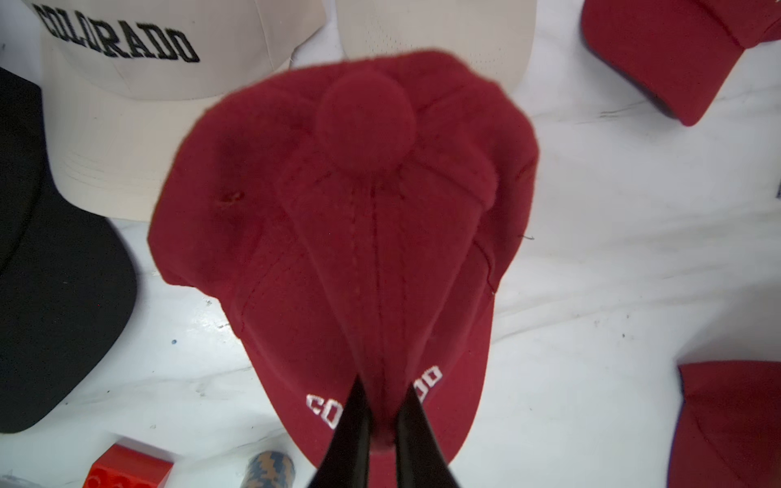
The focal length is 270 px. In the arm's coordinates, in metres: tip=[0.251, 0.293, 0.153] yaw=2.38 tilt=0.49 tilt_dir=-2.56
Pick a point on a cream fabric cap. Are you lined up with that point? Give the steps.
Cream fabric cap: pixel (484, 31)
Where the gripper would land: (383, 389)
Error right in the picture ≈ 0.097 m
Error up in the picture ≈ 0.208 m
Picture right, in the arm's axes = (cos(yaw), sin(yaw)) = (cos(2.38), sin(2.38)) = (-0.724, 0.690)
Picture up, in the arm's axes = (-sin(yaw), cos(yaw)) = (-0.690, -0.724)
Move = error right × picture right + error up × picture up = 0.097 × (-0.724, 0.690) + 0.208 × (-0.690, -0.724) = (-0.214, -0.084) m
Target = tip + move = (0.251, 0.293) + (-0.214, -0.084) = (0.037, 0.209) m
Length of the move = √((-0.214)² + (-0.084)²) = 0.230 m
Lined up (within 0.02 m)? 0.230 ≥ 0.02, so no
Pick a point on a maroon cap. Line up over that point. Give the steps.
Maroon cap: pixel (343, 210)
Where the gripper would land: (383, 389)
Error right in the picture ≈ -0.014 m
Error up in the picture ≈ 0.055 m
Picture right, in the arm's axes = (cos(yaw), sin(yaw)) = (cos(2.38), sin(2.38)) = (-0.724, 0.690)
Picture up, in the arm's axes = (-sin(yaw), cos(yaw)) = (-0.690, -0.724)
Move = error right × picture right + error up × picture up = -0.014 × (-0.724, 0.690) + 0.055 × (-0.690, -0.724) = (-0.028, -0.049) m
Target = tip + move = (0.251, 0.293) + (-0.028, -0.049) = (0.223, 0.244) m
Length of the move = √((-0.028)² + (-0.049)²) = 0.056 m
Lined up before moving (within 0.02 m)? 0.056 ≥ 0.02, so no
